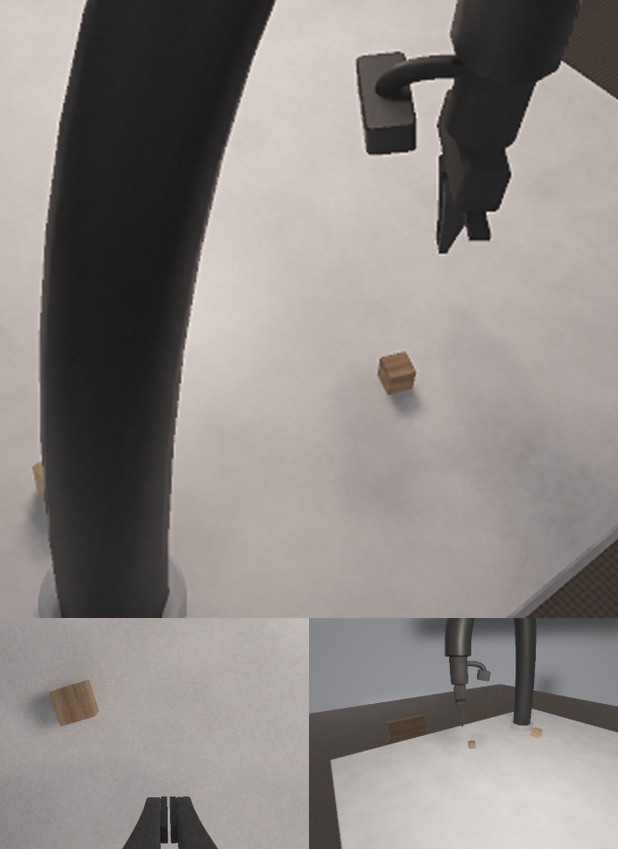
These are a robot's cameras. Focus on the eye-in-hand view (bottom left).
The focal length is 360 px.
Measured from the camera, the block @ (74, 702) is 19.6 cm away.
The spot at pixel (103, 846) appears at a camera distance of 23.8 cm.
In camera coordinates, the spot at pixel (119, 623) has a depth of 20.7 cm.
